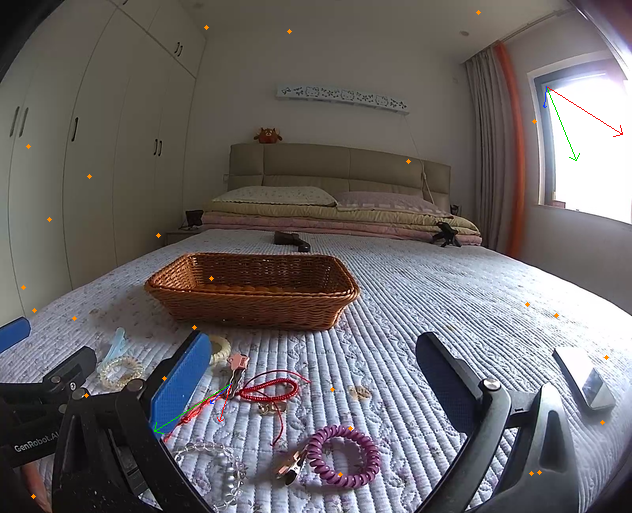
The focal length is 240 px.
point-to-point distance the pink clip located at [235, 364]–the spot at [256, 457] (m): 0.11
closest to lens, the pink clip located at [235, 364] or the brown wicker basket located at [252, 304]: pink clip
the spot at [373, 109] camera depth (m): 1.78
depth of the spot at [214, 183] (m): 1.90
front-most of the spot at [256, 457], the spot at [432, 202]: spot at [256, 457]
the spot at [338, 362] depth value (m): 0.25
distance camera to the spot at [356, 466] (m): 0.13
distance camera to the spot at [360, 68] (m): 1.67
